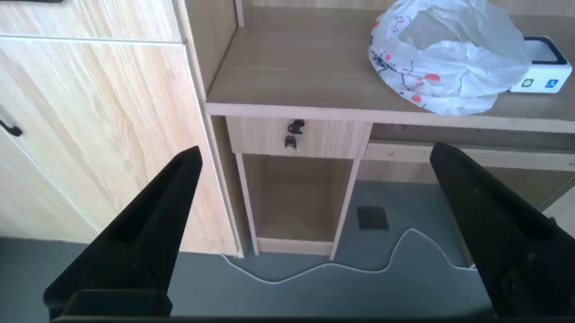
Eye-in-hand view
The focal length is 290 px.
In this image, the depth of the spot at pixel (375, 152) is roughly 641 millimeters.
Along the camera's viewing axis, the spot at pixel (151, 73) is 512 millimeters out.
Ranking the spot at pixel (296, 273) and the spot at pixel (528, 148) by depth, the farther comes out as the spot at pixel (296, 273).
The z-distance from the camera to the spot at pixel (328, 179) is 1138 millimeters.
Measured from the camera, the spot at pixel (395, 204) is 1201 millimeters away.
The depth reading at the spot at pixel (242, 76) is 606 millimeters.
